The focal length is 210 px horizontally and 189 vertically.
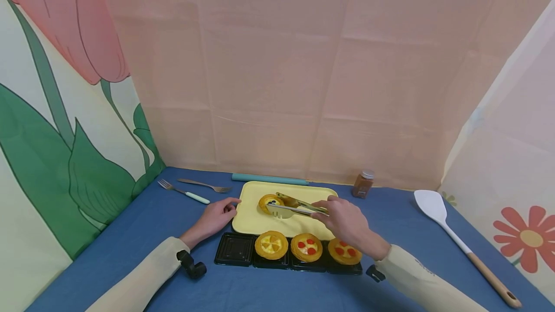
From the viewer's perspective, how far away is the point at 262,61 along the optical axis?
520mm

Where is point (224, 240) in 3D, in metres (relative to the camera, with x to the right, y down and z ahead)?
(-0.136, 0.223, 0.490)

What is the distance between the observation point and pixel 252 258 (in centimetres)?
46.1

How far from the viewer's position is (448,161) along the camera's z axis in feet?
2.481

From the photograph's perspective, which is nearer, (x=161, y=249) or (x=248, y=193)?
(x=161, y=249)

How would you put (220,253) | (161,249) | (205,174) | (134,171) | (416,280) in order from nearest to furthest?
(416,280) < (161,249) < (220,253) < (134,171) < (205,174)

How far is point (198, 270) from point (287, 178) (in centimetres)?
41.9

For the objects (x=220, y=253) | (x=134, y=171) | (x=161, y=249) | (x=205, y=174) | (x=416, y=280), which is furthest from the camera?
(x=205, y=174)

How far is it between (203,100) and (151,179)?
32.8 cm

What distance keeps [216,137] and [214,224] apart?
30.5 cm

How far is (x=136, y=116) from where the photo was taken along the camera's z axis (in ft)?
1.903

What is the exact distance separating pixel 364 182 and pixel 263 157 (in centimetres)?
34.5

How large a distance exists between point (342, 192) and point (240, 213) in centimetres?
35.7

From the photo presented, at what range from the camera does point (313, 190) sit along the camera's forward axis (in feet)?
2.265

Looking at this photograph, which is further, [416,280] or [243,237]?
[243,237]

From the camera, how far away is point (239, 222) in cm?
53.7

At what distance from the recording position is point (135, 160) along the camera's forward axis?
55.3 centimetres

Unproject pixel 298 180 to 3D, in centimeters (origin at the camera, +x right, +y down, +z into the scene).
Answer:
(6.1, 9.8, 73.3)

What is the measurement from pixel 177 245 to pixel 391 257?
1.294ft

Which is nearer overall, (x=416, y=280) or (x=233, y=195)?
(x=416, y=280)

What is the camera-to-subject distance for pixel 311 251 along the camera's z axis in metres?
0.461

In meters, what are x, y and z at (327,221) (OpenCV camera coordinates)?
(0.099, 0.156, 0.441)

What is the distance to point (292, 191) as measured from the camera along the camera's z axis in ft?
2.213
